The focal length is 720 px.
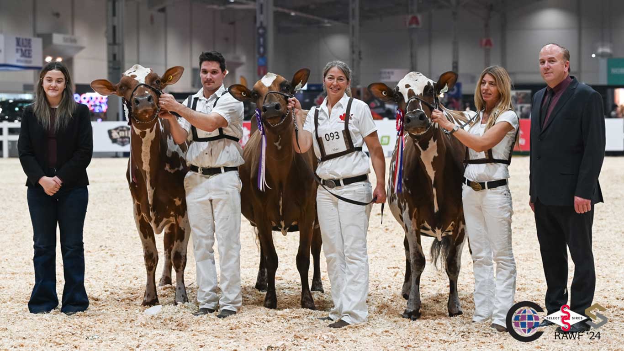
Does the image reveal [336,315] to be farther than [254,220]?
No

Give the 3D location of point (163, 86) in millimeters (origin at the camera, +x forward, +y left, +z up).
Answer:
(5625, 1159, 694)

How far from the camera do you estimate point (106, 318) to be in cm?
550

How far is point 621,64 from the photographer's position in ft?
119

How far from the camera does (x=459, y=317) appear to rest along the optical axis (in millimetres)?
5551

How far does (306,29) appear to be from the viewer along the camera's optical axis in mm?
43219

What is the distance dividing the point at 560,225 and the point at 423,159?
1.17 m

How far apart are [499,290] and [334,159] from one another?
147 centimetres

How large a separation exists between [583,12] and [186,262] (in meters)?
36.8

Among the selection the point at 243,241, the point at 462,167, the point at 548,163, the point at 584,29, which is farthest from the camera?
the point at 584,29

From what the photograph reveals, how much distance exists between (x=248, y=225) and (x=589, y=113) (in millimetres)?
6983

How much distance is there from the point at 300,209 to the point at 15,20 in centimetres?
2462

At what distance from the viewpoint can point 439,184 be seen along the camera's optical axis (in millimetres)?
5648

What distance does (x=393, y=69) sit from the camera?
131 feet

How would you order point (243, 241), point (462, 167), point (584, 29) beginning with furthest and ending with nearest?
point (584, 29), point (243, 241), point (462, 167)

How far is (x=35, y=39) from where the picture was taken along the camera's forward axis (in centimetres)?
2612

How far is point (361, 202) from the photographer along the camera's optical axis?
5133 mm

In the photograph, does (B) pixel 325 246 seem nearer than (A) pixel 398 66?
Yes

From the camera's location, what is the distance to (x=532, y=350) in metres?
4.46

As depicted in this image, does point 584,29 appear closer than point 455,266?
No

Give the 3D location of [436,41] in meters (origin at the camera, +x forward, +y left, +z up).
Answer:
(41.50, -7.18, 7.71)

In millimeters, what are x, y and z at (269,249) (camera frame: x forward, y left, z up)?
(6020, 357, -621)

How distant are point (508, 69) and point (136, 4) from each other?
20.1 m
